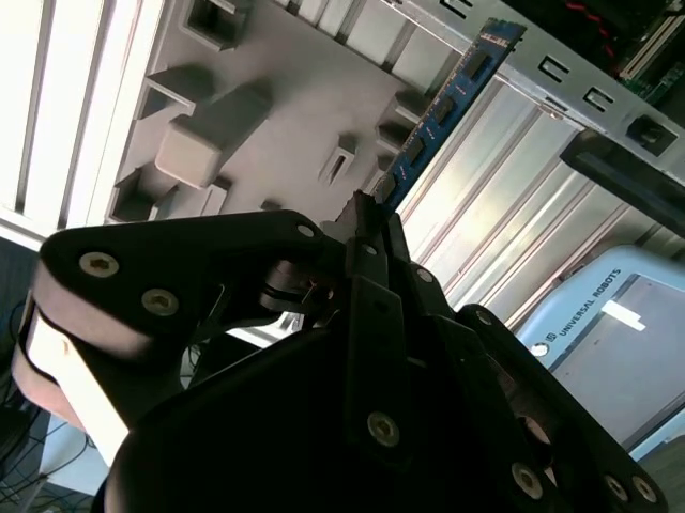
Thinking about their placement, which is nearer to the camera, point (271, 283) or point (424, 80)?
point (271, 283)

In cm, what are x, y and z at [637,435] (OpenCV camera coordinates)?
(34.0, 21.0, 48.1)

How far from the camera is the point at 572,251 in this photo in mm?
386

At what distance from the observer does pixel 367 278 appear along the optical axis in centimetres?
11.0

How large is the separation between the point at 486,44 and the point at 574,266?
316 mm

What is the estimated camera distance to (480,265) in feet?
1.31

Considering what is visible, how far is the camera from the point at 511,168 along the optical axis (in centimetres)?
34.9

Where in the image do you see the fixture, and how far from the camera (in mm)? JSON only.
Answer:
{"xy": [257, 106], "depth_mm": 312}

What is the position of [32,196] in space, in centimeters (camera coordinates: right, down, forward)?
(-28.7, -5.3, 39.0)

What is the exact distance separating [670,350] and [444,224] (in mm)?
264

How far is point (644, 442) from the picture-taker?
1.581 feet

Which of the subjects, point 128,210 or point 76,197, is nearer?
point 128,210

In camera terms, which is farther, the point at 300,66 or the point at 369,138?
the point at 369,138

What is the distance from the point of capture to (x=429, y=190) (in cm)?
36.3

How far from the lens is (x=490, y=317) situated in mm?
128

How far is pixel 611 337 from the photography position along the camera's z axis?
403mm

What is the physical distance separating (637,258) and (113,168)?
45.3 cm

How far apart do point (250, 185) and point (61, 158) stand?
17.0cm
